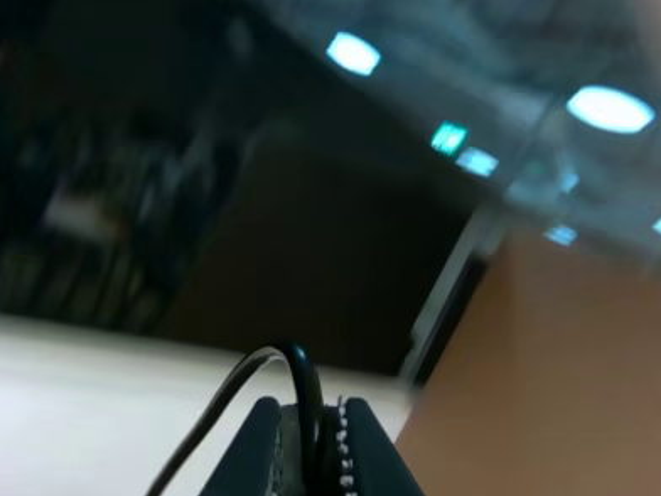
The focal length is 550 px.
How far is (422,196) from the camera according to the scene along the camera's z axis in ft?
3.461

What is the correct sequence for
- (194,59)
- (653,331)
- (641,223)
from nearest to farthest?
(194,59), (653,331), (641,223)

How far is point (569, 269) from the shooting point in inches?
37.60

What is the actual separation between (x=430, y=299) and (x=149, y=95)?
0.661 m

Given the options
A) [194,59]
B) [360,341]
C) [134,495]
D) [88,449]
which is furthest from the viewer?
[360,341]

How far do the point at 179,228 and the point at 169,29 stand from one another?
0.281 meters

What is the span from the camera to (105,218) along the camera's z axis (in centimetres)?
74.7

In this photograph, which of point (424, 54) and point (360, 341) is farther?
point (424, 54)

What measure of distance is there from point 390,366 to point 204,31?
0.687 m

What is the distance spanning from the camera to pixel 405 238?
41.24 inches

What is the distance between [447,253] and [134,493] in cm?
71.9

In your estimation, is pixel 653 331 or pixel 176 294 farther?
pixel 653 331

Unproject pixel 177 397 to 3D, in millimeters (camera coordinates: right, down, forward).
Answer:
(-192, 187, 686)

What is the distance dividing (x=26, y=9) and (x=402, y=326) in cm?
79.9

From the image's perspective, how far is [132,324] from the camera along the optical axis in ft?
2.536

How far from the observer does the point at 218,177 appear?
839 millimetres

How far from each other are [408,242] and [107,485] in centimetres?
64.9

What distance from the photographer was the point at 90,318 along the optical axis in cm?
74.4

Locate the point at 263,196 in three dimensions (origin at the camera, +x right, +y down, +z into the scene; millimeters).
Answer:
(-109, -84, 888)

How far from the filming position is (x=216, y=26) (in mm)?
771

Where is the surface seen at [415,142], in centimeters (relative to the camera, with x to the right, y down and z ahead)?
(15.9, -19.8, 103.0)

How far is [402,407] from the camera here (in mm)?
1057

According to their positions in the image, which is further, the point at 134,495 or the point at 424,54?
the point at 424,54
